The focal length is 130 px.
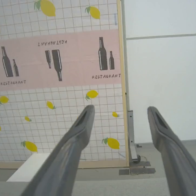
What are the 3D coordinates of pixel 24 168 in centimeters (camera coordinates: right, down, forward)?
(-45.5, 44.2, 89.8)

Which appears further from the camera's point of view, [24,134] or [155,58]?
[24,134]

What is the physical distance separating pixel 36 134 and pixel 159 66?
3.174 ft

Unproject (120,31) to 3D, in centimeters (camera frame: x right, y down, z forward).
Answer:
(12.4, -36.5, 72.8)

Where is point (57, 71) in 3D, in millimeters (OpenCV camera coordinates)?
(-241, -157, 844)

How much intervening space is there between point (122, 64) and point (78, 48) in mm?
264

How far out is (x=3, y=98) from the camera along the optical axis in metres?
0.949

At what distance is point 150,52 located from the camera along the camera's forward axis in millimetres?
874

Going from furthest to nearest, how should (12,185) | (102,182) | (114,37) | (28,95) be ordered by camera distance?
(28,95), (114,37), (12,185), (102,182)

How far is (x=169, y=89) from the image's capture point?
910 millimetres

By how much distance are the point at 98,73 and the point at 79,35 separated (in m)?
0.234

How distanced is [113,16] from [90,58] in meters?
0.258

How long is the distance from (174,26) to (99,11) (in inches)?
19.62

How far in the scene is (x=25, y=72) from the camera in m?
0.876

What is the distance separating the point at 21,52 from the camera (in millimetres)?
849

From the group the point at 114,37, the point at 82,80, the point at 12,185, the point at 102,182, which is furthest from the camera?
the point at 82,80

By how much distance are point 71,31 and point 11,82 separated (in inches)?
19.75

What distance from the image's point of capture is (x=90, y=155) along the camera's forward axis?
94.8 cm

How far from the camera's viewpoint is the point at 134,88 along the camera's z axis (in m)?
0.953

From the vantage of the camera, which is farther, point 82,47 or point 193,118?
point 193,118

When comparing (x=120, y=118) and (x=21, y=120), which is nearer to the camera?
(x=120, y=118)

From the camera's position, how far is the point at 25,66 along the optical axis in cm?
86.7
